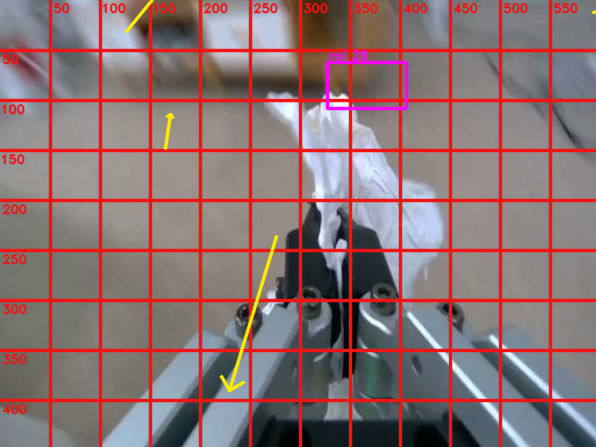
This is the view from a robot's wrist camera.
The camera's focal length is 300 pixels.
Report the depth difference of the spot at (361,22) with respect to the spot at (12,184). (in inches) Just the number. -19.1
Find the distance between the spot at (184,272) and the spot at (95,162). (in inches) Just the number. 38.3
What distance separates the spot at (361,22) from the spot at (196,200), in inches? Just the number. 27.8
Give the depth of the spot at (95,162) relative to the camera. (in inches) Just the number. 56.9
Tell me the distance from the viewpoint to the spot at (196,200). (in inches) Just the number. 41.6
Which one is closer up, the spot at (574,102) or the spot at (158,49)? spot at (574,102)
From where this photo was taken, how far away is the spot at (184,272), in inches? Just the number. 32.5
